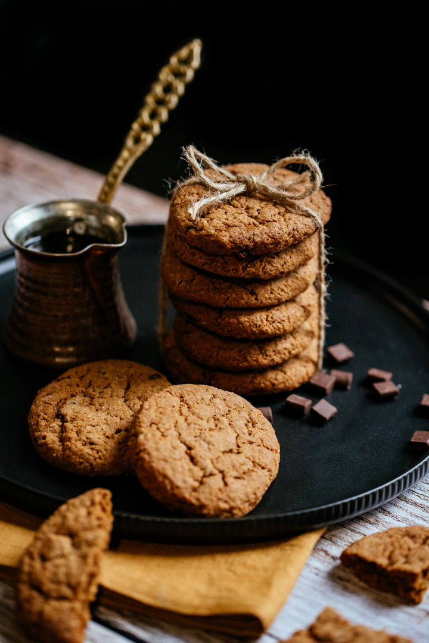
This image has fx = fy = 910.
Need the bigger of the cookie near (245, 217) and the cookie stack tied with twine. Tell me briefly.

The cookie stack tied with twine, in real size.

What's the minimum gripper opening that fits around the cookie stack tied with twine? Tell me briefly.

Close to 0.074 m.

Say the depth of the cookie stack tied with twine. Answer in a sentence.

The camera is 0.403 m from the cookie stack tied with twine.

I'd like the distance from the camera to the cookie near (245, 217). Answer in a sentence.

It's 0.405 m away.

Estimate the real-world distance between the cookie near (245, 217) and the cookie stack tied with twine near (246, 275). Tell me briefly.

Just about 0.026 m.

